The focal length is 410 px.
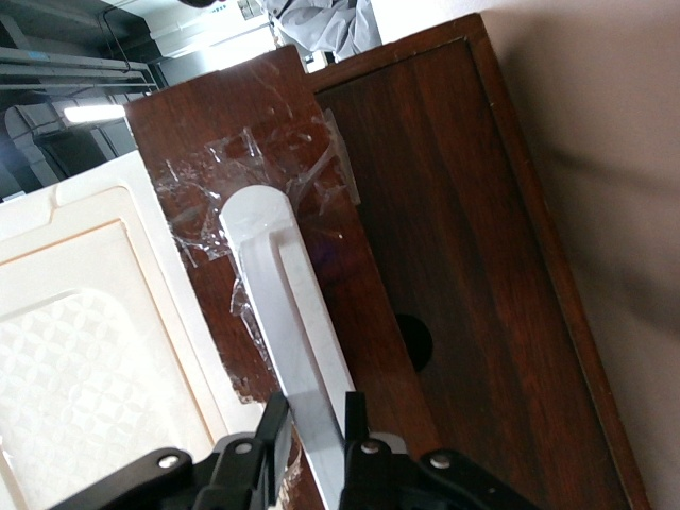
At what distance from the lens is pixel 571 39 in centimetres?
20.1

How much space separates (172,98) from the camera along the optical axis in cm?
17.6

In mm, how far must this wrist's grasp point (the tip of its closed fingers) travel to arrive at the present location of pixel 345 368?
18

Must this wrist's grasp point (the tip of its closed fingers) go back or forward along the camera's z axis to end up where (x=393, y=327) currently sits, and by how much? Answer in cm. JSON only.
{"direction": "forward", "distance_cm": 2.8}

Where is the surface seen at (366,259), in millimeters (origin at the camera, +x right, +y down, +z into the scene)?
(10, 0, 187)

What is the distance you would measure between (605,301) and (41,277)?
349 mm

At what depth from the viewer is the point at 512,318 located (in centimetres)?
27.0

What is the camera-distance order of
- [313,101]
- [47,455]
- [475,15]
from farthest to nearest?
[47,455] > [475,15] > [313,101]

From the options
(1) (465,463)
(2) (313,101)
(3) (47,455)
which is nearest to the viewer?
(1) (465,463)

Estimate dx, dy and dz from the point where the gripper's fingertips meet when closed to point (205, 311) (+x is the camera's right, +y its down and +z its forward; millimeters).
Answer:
(-50, -29, 22)

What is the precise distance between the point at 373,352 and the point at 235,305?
0.07m

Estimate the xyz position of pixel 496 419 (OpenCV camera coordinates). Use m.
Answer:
(0.103, 0.107, 0.276)

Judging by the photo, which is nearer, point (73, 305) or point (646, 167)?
point (646, 167)

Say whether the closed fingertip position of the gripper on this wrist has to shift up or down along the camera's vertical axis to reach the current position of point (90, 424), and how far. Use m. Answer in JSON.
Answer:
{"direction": "down", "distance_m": 0.058}

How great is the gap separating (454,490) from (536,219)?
0.21m

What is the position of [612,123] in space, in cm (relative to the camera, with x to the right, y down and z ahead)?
(12.8, -6.5, 19.4)

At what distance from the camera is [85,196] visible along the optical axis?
250mm

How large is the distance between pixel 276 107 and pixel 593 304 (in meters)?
0.23

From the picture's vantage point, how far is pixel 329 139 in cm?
18.0

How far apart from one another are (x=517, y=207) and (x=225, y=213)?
189 mm

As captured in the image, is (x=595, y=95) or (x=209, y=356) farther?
(x=209, y=356)

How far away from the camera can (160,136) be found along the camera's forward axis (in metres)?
0.18

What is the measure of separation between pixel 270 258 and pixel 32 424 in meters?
0.24

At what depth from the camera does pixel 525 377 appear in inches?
10.76

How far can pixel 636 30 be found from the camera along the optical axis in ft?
0.54

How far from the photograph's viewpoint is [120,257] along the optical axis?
0.26m

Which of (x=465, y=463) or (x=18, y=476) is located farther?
(x=18, y=476)
